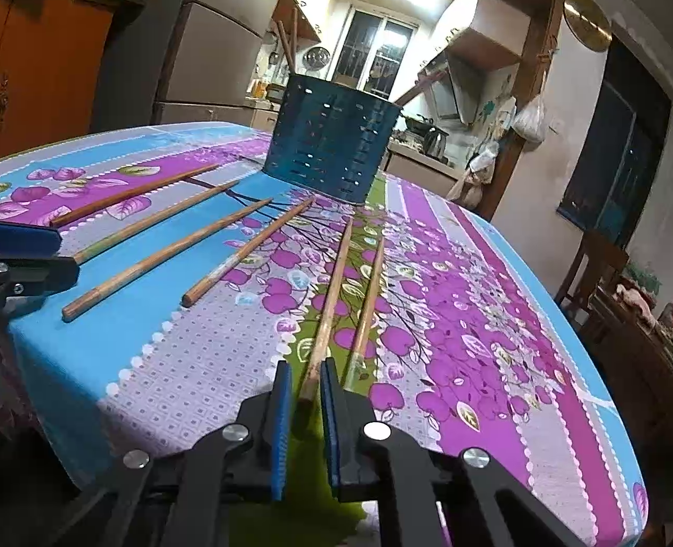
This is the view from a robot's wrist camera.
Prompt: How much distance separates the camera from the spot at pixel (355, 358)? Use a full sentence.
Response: The spot at pixel (355, 358) sits 6.0 in from the camera.

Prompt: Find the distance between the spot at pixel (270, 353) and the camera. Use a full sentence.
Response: The camera is separated from the spot at pixel (270, 353) by 5.6 in.

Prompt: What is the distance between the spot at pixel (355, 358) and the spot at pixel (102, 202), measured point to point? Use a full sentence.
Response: Taking depth into account, the spot at pixel (355, 358) and the spot at pixel (102, 202) are 8.7 in apart.

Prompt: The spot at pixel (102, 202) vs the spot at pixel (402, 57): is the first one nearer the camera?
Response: Yes.

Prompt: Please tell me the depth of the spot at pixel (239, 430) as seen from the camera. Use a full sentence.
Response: In camera coordinates, the spot at pixel (239, 430) has a depth of 2.9 in.

